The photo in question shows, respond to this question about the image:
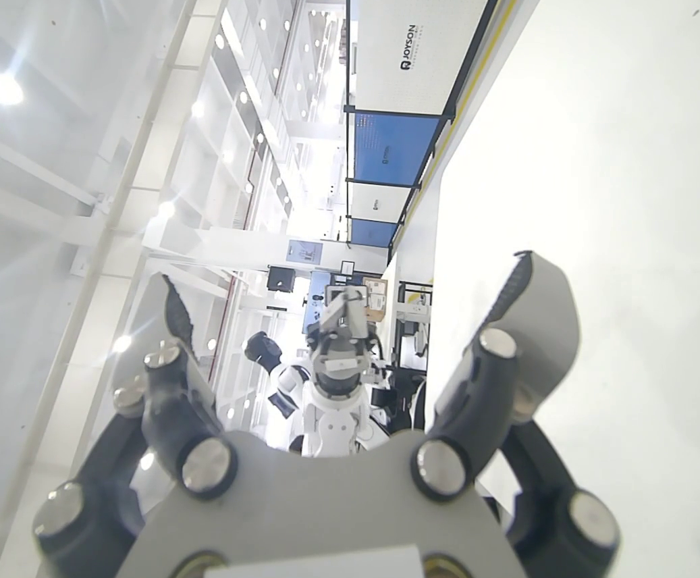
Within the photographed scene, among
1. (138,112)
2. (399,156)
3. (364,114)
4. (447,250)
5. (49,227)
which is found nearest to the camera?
(447,250)

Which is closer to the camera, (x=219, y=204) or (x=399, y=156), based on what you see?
(x=399, y=156)

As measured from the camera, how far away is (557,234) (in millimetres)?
296

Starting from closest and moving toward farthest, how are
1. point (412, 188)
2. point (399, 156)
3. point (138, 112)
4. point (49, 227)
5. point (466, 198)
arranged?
point (466, 198) → point (399, 156) → point (412, 188) → point (49, 227) → point (138, 112)

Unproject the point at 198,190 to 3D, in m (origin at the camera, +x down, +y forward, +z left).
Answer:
(-2.358, 6.823, 3.588)

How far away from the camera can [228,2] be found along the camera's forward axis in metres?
6.579

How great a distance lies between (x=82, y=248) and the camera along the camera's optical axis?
17.962ft

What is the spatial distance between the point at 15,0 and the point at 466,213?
22.271 feet

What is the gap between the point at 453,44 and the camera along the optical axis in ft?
7.234

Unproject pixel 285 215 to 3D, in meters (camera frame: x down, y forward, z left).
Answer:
(-1.832, 7.224, 1.528)

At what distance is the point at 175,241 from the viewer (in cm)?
593.4

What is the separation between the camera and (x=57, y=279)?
5.200m

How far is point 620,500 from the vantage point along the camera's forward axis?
0.211 m

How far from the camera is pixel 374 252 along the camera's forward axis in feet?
18.452

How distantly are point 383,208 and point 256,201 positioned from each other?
151.35 inches

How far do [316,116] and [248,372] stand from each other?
6.095 m

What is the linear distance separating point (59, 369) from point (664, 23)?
24.649 ft

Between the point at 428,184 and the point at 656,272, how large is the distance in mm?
3598

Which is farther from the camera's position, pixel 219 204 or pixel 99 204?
pixel 219 204

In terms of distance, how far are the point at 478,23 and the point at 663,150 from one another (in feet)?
8.882

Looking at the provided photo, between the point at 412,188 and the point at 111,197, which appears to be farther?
the point at 111,197

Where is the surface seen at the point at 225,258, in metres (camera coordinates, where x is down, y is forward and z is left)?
(-0.613, 5.697, 2.368)

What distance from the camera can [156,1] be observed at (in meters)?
5.456
